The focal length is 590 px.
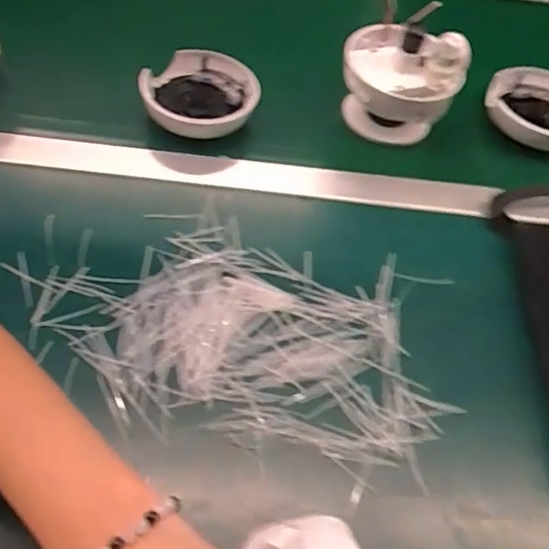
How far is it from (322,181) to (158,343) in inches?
9.14

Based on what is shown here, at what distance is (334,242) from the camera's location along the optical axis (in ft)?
1.81

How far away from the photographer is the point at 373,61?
1.996ft

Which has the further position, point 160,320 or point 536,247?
point 536,247

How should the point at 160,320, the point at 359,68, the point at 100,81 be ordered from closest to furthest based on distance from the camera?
the point at 160,320 → the point at 359,68 → the point at 100,81

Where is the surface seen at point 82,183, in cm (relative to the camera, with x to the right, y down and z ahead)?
(-18.3, -8.7, 54.8)

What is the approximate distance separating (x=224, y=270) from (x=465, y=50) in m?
0.34

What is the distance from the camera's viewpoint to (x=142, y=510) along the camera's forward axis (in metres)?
0.25

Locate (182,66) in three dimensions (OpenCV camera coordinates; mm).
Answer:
(-101, -227, 625)

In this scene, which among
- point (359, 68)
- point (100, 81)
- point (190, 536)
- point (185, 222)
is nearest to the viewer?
point (190, 536)

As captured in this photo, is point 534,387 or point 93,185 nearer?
point 534,387

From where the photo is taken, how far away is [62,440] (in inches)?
10.88

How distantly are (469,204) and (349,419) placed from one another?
0.27m

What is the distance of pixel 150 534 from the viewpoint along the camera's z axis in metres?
0.24

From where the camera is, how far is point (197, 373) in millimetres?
445

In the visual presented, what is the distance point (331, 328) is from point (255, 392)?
0.281 ft

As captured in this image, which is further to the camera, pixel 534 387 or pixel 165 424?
pixel 534 387

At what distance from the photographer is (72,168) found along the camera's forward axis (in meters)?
0.56

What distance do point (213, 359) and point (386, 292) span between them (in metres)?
0.17

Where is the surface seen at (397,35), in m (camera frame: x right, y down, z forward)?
(0.134, -0.260, 0.633)

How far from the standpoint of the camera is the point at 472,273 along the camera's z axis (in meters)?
0.54

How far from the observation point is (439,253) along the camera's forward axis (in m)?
0.55
